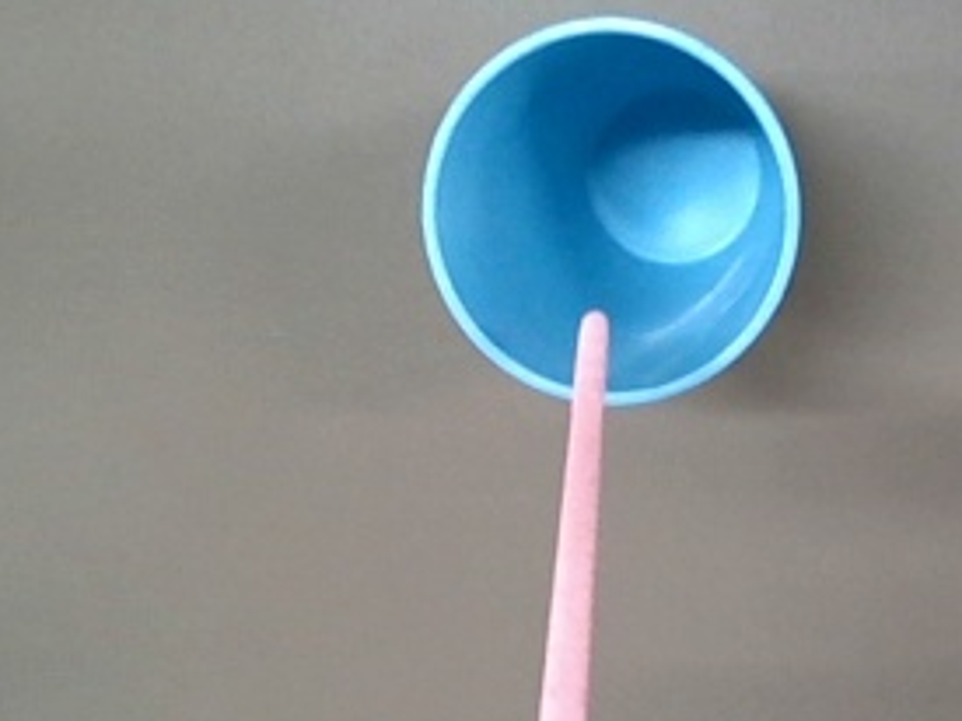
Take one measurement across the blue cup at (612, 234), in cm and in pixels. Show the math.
Real size: about 8.2 cm
Opposite edges: (612, 19), (612, 400)
Size in pixels = 400 - 19 = 381 px
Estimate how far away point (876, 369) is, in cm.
38.4
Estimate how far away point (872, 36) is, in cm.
35.4
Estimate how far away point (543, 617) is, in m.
0.428
